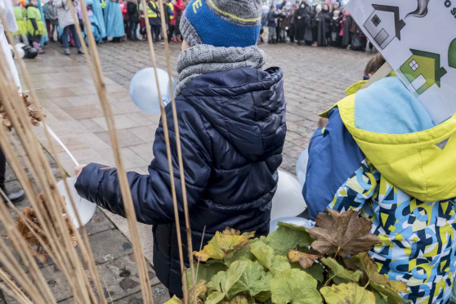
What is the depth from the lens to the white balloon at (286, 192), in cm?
253.5
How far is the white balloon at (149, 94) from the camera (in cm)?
272.5
